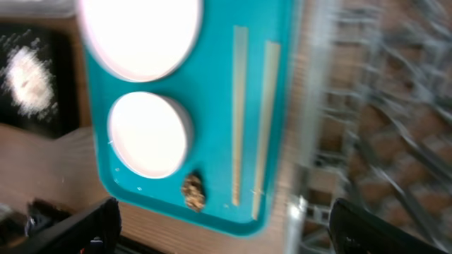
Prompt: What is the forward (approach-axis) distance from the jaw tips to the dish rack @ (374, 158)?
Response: About 14.5 cm.

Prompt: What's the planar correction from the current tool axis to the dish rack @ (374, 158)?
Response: Right: 16.7 cm; down: 6.7 cm.

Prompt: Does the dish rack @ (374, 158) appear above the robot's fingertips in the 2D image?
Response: Yes.

